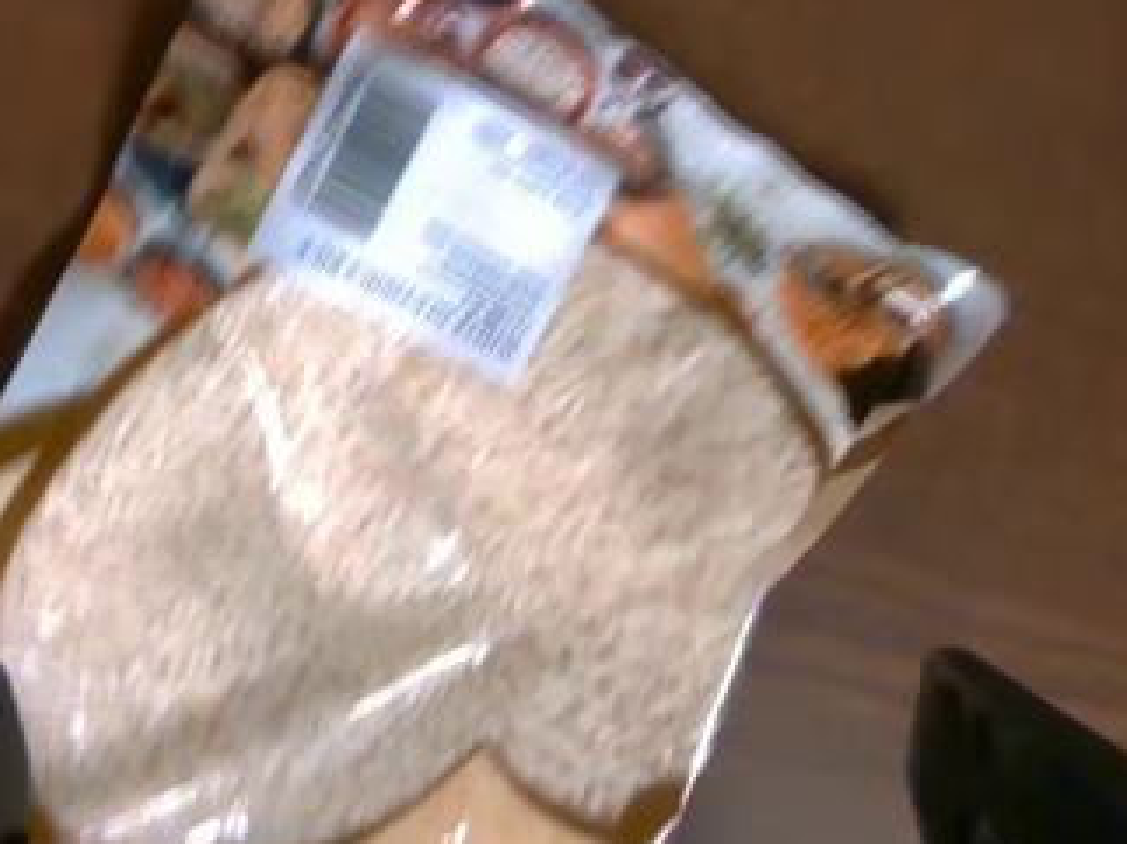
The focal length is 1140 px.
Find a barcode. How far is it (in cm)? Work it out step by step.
Location: (390, 110)
Opposite edges: (333, 219), (404, 78)
Size in the image = √((404 − 333)² + (219 − 78)²) = 158 px
Actual size ≈ 2.5 cm
Depth = focal length × actual size / size in the image = 1140 × 2.5 / 158 = 18.0 cm
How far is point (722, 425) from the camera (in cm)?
19.6
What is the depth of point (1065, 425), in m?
0.249
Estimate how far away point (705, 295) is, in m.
0.194
